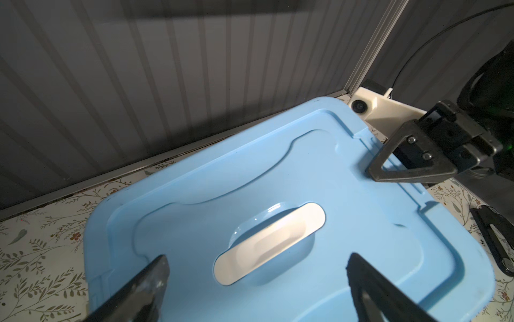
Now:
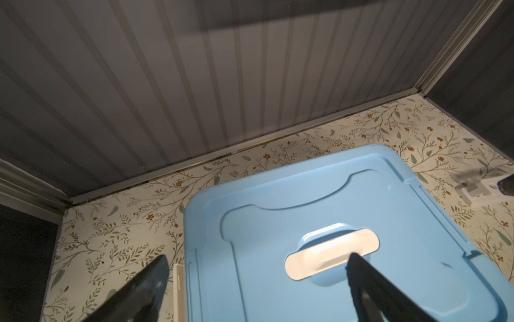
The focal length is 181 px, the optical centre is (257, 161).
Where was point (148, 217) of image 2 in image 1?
[72, 237]
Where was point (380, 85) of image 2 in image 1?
[317, 86]
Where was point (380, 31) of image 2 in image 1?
[311, 37]
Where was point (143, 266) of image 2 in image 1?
[66, 296]
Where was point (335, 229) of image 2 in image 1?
[275, 212]
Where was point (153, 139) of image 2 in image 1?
[76, 144]
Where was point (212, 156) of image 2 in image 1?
[155, 159]
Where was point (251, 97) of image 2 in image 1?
[195, 95]
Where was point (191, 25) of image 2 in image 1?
[113, 10]
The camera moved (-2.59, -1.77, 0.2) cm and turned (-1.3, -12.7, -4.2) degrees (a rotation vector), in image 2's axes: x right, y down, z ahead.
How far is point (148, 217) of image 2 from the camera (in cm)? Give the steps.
Same point in image 1: (72, 237)
Lens distortion: small
With the camera's turn undone = (72, 237) rotated by (1.3, 12.7, 4.2) degrees = (137, 210)
Parallax in x = 137 - 148 = -11 px
Pixels from centre = 137 - 257 = -120 px
Depth = (focal length * move right - pixels from centre * move ahead) / parallax = (181 * (-2.59) - (-120) * 0.2) / (-11) = (-468.79 - (-24)) / (-11) = -444.79 / (-11) = 40.4 cm
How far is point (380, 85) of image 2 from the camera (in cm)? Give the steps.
Same point in image 1: (317, 86)
Lens distortion: small, but non-square pixels can throw off triangulation
Depth: about 61.3 cm
